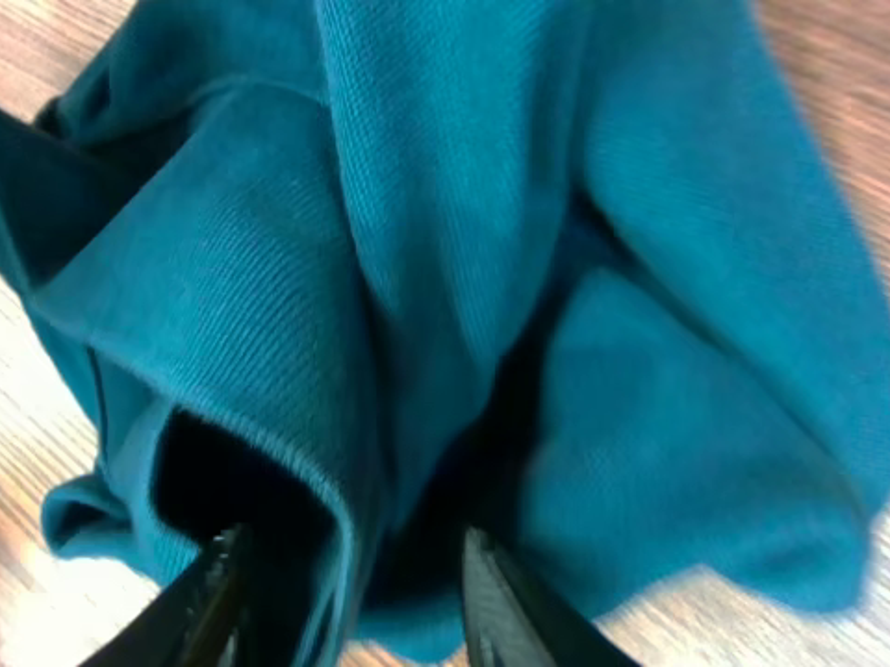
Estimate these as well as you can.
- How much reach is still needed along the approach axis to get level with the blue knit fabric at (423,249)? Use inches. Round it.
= 1
